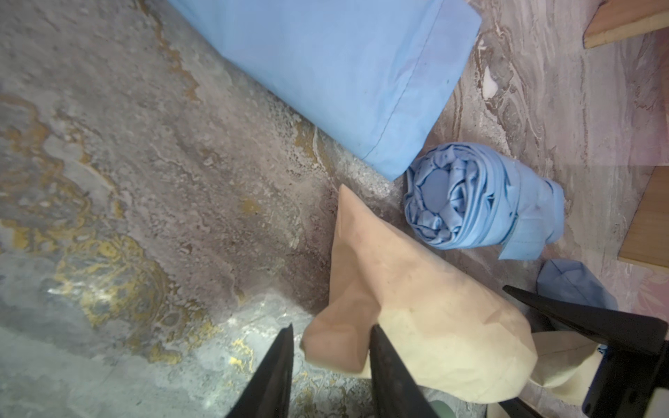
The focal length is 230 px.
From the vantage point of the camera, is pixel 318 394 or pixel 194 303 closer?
pixel 194 303

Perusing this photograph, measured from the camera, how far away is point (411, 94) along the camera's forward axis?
116 mm

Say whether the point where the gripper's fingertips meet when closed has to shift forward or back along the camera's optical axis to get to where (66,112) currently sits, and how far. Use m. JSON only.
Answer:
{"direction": "back", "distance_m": 0.021}

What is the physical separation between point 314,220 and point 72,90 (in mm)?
96

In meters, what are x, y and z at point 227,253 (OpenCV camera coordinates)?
(-0.046, 0.020, 0.103)

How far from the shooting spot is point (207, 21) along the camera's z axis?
0.079 meters

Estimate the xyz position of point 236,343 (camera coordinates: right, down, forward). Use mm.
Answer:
(-45, 61, 111)

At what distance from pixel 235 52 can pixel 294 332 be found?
122 millimetres

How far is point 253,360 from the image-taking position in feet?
0.380

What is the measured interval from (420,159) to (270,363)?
0.119 metres

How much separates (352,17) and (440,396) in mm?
262

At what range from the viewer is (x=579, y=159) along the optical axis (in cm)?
27.4

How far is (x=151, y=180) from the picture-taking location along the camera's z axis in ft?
0.287

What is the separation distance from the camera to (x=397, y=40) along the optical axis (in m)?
0.108

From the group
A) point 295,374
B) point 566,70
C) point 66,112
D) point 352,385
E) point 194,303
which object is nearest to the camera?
point 66,112

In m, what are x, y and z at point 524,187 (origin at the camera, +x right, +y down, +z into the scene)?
(0.113, -0.010, 0.137)

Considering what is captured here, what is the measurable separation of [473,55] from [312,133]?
0.441 ft

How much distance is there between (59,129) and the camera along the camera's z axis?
74 mm

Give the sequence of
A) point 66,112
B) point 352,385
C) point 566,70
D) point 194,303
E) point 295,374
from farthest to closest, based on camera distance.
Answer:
point 566,70 > point 352,385 > point 295,374 > point 194,303 > point 66,112

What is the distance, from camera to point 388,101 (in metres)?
0.112

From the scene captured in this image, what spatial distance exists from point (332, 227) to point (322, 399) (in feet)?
0.322

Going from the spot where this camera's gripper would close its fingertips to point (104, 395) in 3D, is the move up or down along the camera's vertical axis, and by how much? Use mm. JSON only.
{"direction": "down", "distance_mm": 18}

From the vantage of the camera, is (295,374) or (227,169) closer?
(227,169)

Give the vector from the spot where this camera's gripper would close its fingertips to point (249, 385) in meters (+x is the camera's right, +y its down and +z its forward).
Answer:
(-0.023, -0.003, -0.029)

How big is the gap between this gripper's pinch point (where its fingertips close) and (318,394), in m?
0.070

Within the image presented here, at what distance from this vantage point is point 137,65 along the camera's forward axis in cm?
8.1

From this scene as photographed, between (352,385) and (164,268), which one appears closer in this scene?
(164,268)
